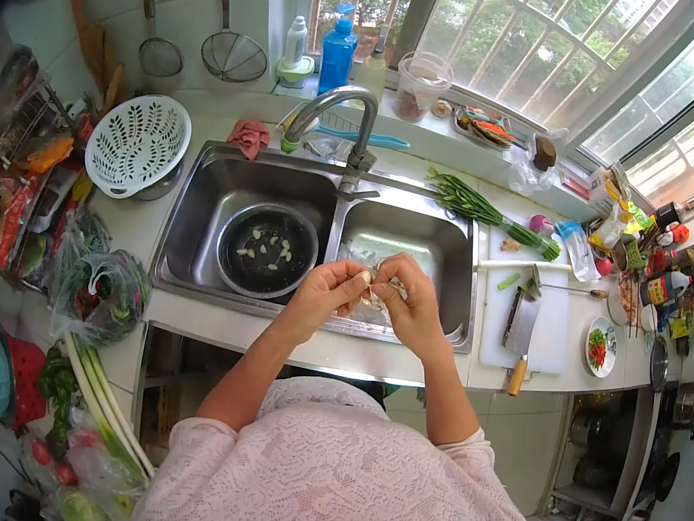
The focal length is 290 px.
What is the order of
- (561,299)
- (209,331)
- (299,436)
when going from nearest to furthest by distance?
(299,436), (209,331), (561,299)

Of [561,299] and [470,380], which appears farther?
[561,299]

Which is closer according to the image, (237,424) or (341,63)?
(237,424)

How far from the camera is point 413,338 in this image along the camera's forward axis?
0.317 meters

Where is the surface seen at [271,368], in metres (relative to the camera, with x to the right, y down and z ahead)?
(-0.094, 0.133, 0.333)

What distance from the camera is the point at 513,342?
60.8 cm

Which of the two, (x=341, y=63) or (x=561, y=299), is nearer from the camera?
(x=341, y=63)

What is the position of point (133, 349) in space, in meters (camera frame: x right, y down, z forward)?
(-0.487, 0.192, 0.505)

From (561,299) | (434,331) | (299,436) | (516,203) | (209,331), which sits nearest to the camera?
(299,436)

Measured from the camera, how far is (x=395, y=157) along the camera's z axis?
2.517 ft

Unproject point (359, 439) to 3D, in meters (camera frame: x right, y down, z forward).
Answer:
(0.013, 0.199, 0.281)

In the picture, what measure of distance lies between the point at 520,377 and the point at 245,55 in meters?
0.970

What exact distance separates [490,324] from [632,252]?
0.807m

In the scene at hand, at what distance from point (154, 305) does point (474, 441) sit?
2.235ft

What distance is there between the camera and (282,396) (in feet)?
1.428

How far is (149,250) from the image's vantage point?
582 mm

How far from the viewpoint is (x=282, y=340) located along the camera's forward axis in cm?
32.5

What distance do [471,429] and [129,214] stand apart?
2.860ft

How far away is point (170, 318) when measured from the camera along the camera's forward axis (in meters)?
0.546

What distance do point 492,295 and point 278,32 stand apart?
2.725 feet

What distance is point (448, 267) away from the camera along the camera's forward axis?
0.809 m

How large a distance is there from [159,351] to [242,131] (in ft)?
2.281

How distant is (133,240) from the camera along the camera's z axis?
1.925 ft
